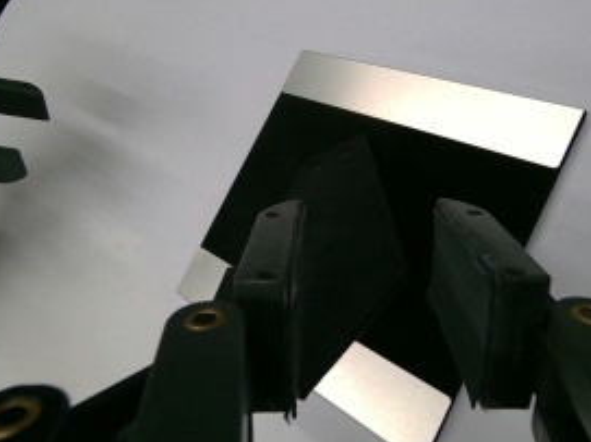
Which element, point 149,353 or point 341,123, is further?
point 149,353

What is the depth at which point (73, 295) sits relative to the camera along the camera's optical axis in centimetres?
32.6

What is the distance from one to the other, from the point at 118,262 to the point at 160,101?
11.6 cm

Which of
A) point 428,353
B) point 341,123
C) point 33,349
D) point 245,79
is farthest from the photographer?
point 33,349

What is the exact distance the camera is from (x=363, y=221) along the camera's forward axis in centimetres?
22.8

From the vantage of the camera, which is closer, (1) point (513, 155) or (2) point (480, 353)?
(2) point (480, 353)

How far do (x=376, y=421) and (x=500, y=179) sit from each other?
4.60 inches

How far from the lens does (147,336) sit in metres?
0.282

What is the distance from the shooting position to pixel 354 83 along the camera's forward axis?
257mm

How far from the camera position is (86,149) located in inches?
14.45

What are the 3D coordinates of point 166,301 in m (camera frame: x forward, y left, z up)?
(0.282, 0.074, -0.047)

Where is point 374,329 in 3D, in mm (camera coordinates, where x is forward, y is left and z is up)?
(211, -35, -48)

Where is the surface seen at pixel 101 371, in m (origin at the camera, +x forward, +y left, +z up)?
(0.293, 0.115, -0.089)

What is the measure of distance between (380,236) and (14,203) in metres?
0.317

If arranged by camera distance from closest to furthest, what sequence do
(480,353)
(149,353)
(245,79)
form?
1. (480,353)
2. (149,353)
3. (245,79)

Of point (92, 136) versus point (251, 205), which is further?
point (92, 136)

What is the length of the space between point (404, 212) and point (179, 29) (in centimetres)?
23.5

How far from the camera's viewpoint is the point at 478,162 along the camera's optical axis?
0.209 meters

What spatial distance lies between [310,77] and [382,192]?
0.091 meters

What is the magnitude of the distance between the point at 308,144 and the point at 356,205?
0.160 feet

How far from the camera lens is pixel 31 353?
0.330 meters

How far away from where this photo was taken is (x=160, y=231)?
0.990 feet

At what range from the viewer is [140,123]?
1.127ft
